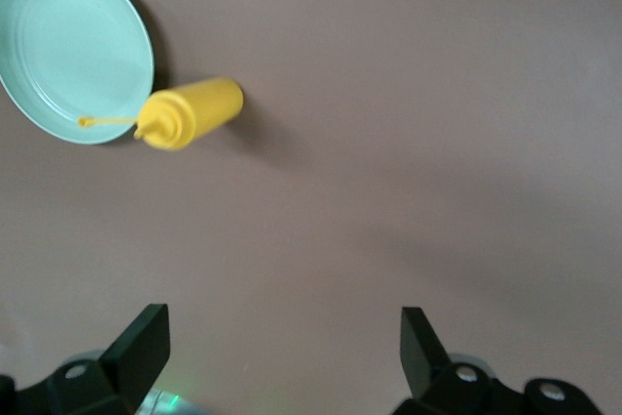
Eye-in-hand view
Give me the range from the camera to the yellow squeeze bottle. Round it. 31 centimetres, roughly.
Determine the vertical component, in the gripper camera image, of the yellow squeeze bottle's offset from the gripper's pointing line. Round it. Move 9 centimetres up.
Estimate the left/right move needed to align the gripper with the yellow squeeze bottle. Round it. I'd say 10 centimetres left.
